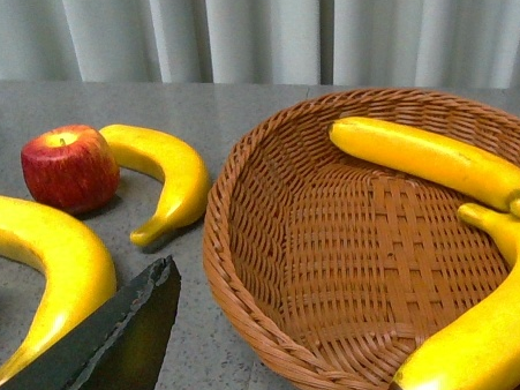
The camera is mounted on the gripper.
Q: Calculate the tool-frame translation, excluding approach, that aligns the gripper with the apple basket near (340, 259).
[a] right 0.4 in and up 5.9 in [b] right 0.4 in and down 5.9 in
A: b
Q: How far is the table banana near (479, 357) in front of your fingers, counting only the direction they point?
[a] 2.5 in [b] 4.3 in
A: a
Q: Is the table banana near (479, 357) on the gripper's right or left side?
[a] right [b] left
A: a
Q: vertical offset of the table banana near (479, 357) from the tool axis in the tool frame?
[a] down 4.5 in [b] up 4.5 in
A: a
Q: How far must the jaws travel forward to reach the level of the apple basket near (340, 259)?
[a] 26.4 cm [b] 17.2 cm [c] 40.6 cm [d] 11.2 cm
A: b
